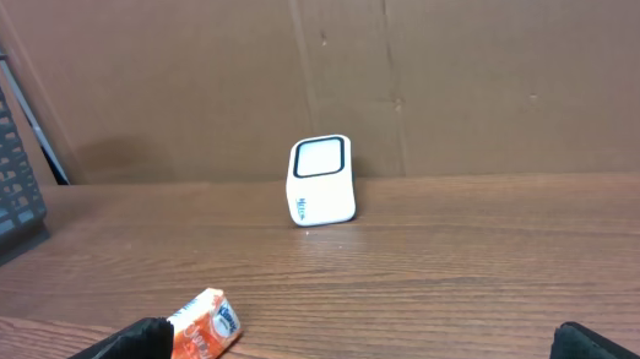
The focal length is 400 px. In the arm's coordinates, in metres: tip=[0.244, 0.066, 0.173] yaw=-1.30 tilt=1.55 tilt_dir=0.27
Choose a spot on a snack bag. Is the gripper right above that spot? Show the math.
Snack bag: at (207, 326)
Where the gripper would land: below the image
Gap right in the image ≈ -0.158 m
Gap up in the image ≈ 0.183 m
Image right, in the arm's axes = (cos(yaw), sin(yaw)) = (cos(-1.30), sin(-1.30)) = (0.267, -0.964)
Image up, in the arm's axes = (-sin(yaw), cos(yaw)) = (0.964, 0.267)
Move = gap right × image right + gap up × image up = -0.158 × (0.267, -0.964) + 0.183 × (0.964, 0.267) = (0.134, 0.201) m
Goal = tip + move = (0.244, 0.066) + (0.134, 0.201) = (0.378, 0.267) m
Distance to move = √(0.134² + 0.201²) = 0.242 m
Lined up (within 0.02 m)? 0.242 ≥ 0.02, so no
